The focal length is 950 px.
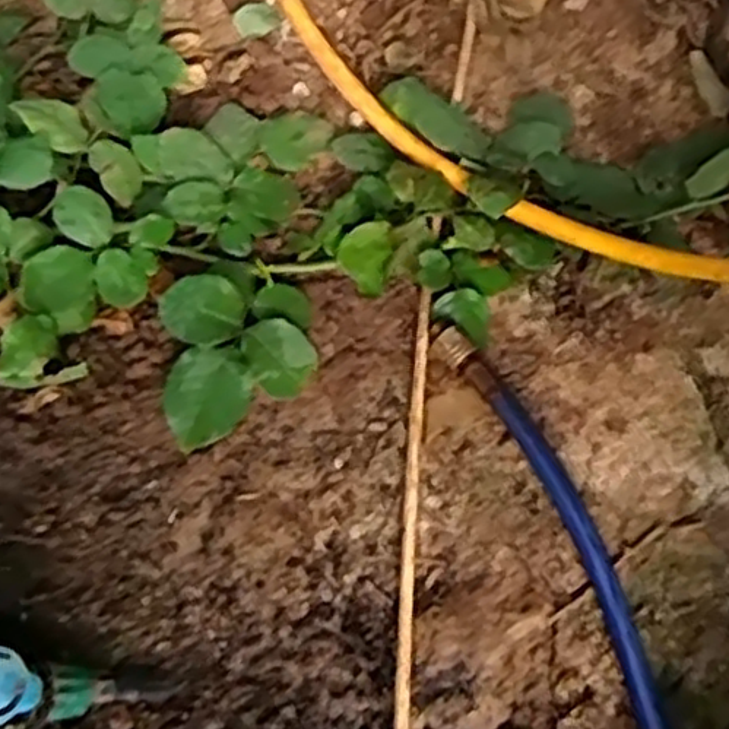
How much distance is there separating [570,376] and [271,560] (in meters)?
0.20

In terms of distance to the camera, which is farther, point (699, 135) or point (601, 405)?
point (699, 135)

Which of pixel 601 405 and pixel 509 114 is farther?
pixel 509 114

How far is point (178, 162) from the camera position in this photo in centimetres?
56.6

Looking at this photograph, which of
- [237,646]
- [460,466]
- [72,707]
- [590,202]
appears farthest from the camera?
[590,202]

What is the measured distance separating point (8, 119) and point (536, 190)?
12.74 inches

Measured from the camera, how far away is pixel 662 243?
23.06 inches

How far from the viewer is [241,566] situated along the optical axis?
0.49 m

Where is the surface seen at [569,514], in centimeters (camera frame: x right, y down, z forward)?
(11.0, 8.1, 52.3)

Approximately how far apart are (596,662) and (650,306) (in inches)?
8.24

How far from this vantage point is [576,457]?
21.43 inches

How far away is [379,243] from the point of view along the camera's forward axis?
0.56 m

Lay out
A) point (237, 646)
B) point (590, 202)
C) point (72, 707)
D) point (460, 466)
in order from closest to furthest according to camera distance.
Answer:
point (72, 707)
point (237, 646)
point (460, 466)
point (590, 202)

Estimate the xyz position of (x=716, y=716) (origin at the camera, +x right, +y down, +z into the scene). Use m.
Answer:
(0.184, 0.183, 0.517)

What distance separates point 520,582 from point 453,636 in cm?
4.7

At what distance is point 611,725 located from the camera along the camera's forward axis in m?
0.51

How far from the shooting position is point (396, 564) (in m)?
0.51

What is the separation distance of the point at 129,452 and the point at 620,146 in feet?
1.21

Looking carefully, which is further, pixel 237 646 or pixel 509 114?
pixel 509 114

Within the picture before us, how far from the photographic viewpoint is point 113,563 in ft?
1.56

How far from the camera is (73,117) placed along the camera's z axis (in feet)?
1.75

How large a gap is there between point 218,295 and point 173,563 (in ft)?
0.47

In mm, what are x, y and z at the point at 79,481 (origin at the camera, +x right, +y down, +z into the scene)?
(-146, 59, 485)
